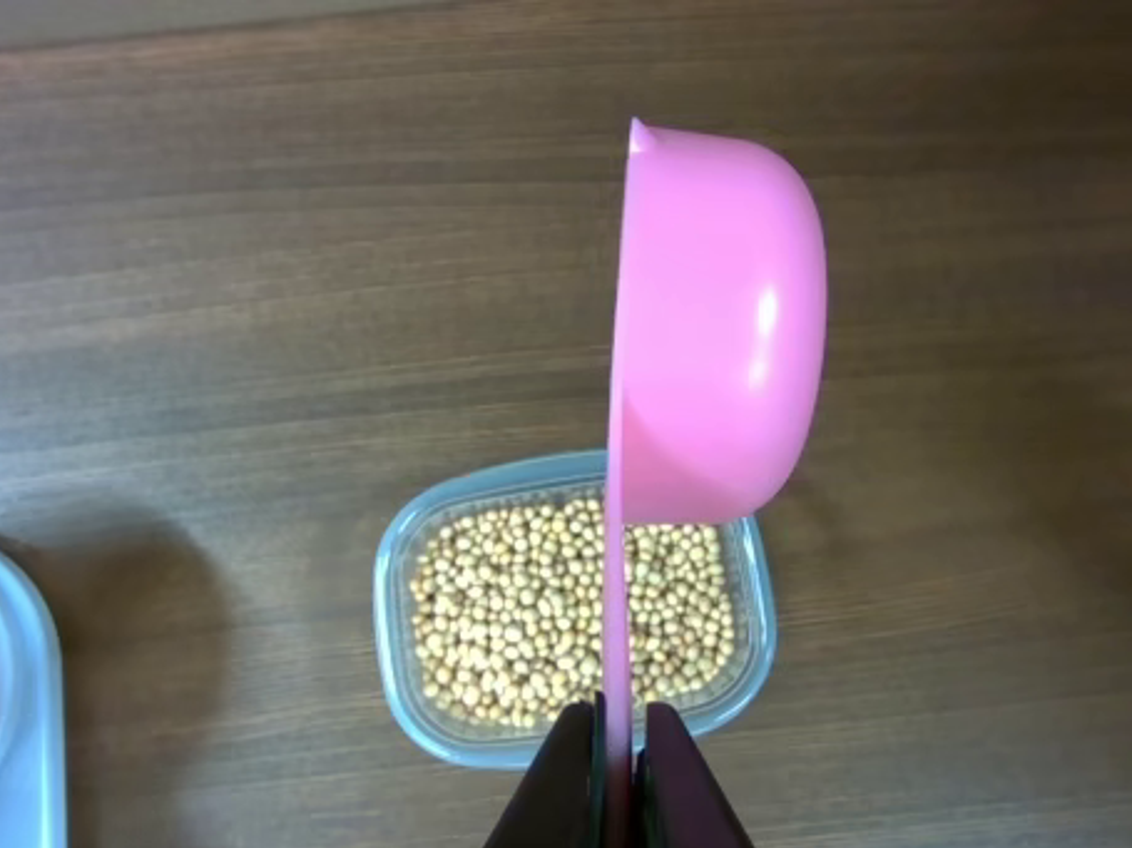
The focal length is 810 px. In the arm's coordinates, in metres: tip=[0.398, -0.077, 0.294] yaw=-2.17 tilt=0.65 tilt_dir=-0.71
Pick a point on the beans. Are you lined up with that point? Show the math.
Beans: pixel (566, 610)
Going straight down, the gripper lands at: (574, 660)
Error right in the image ≈ -0.003 m
Error up in the image ≈ 0.021 m
Image right, in the arm's axes = (cos(yaw), sin(yaw)) = (cos(-2.17), sin(-2.17)) = (-0.564, -0.826)
Image up, in the arm's axes = (-sin(yaw), cos(yaw)) = (0.826, -0.564)
Move = error right × image right + error up × image up = -0.003 × (-0.564, -0.826) + 0.021 × (0.826, -0.564) = (0.019, -0.009) m
Goal = tip + move = (0.398, -0.077) + (0.019, -0.009) = (0.417, -0.086) m
Distance to move = √(0.019² + (-0.009)²) = 0.021 m
Lined up (within 0.02 m)? 0.021 ≥ 0.02, so no
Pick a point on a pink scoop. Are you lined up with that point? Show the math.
Pink scoop: pixel (717, 324)
Going straight down, the gripper lands at: (574, 660)
Error right in the image ≈ 0.013 m
Error up in the image ≈ 0.054 m
Image right, in the arm's axes = (cos(yaw), sin(yaw)) = (cos(-2.17), sin(-2.17)) = (-0.564, -0.826)
Image up, in the arm's axes = (-sin(yaw), cos(yaw)) = (0.826, -0.564)
Move = error right × image right + error up × image up = 0.013 × (-0.564, -0.826) + 0.054 × (0.826, -0.564) = (0.037, -0.041) m
Goal = tip + move = (0.398, -0.077) + (0.037, -0.041) = (0.435, -0.118) m
Distance to move = √(0.037² + (-0.041)²) = 0.055 m
Lined up (within 0.02 m)? 0.055 ≥ 0.02, so no
